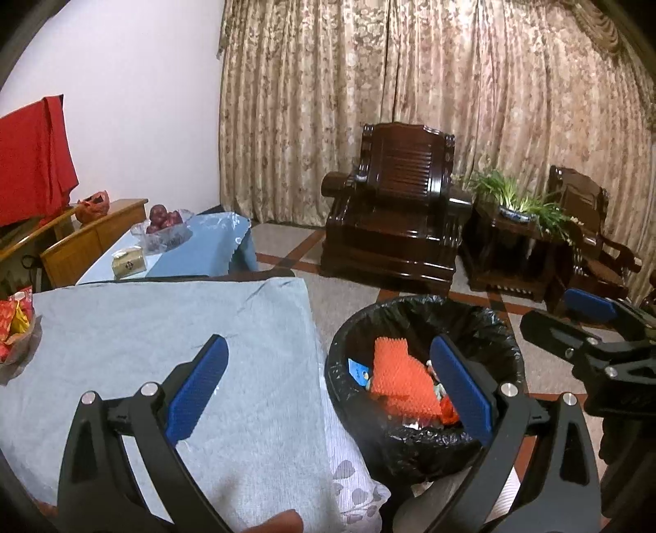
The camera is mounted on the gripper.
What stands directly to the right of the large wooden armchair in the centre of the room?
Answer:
A dark wooden side table
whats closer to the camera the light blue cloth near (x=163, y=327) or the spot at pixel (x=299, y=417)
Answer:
spot at pixel (x=299, y=417)
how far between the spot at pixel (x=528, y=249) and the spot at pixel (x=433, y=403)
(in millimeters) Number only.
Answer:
2026
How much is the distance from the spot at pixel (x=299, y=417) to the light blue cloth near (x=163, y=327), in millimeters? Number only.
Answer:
344
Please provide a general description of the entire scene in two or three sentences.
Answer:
The photo shows an indoor room with patterned floor-length curtains, dark carved wooden armchairs and a tiled floor. In the foreground, black gripper jaws with blue pads extend over a table with a pale cover and a bin lined with a black bag. A red cloth hangs at the left, near wooden furniture and a small blue-covered surface holding fruit.
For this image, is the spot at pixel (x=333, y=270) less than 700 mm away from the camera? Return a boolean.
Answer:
False
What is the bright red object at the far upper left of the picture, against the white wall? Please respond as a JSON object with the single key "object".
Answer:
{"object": "red cloth"}
